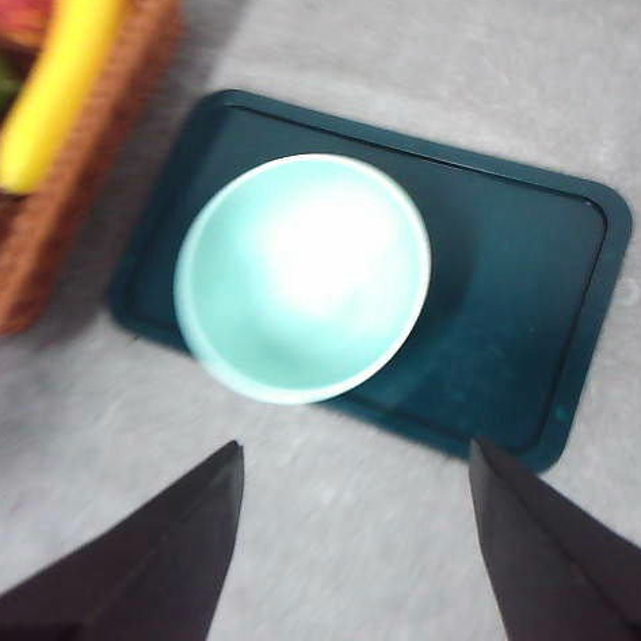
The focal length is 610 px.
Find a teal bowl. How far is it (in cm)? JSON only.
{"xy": [302, 274], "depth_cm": 34.4}
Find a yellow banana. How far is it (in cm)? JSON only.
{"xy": [88, 16], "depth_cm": 34.6}
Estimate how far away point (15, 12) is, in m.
0.362
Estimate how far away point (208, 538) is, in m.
0.100
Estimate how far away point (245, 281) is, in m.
0.328
